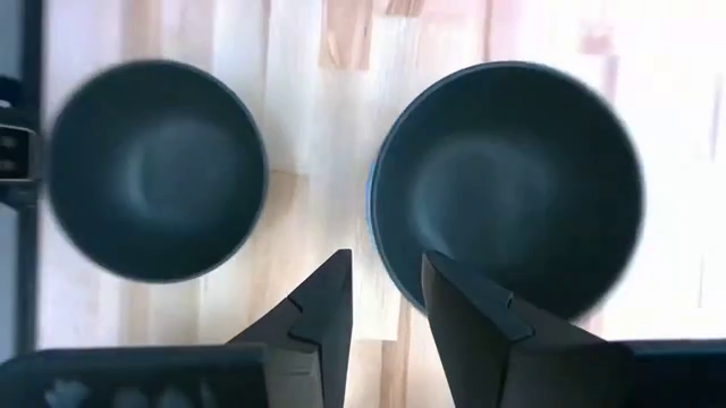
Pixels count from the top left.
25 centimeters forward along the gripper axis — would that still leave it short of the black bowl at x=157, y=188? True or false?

false

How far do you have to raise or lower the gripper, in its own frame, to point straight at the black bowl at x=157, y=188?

It's 3.7 centimeters down.

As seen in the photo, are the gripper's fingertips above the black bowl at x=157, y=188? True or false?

False.

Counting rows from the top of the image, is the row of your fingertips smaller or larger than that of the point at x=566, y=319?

The row number is smaller for the fingertips.

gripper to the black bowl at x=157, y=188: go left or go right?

It's left for the black bowl at x=157, y=188.

